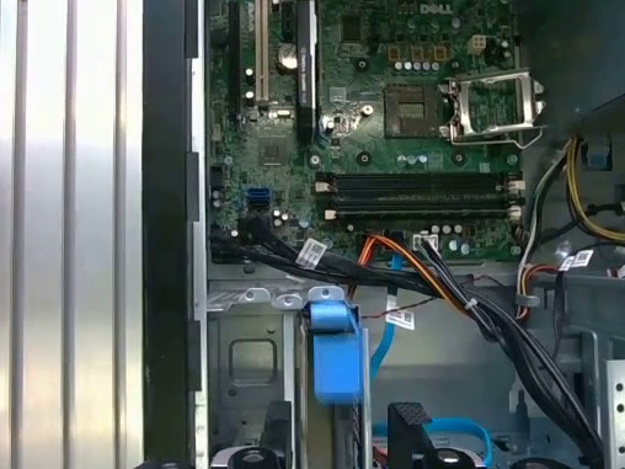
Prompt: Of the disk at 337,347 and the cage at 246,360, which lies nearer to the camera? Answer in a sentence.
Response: Looking at the disk at 337,347 and the cage at 246,360, what sits nearer the lens is the disk.

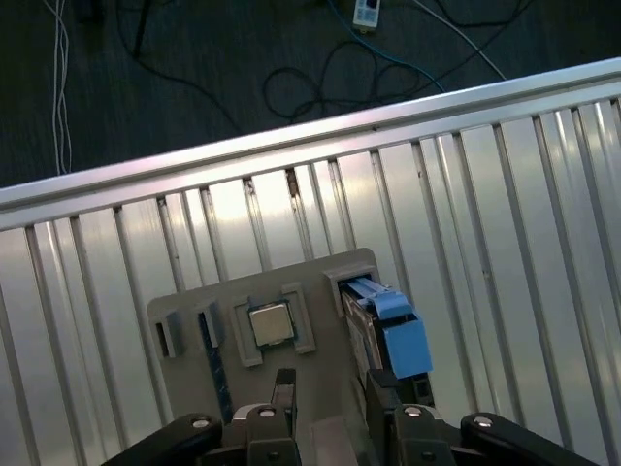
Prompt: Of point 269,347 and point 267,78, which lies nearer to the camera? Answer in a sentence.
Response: Looking at point 269,347 and point 267,78, what sits nearer the lens is point 269,347.

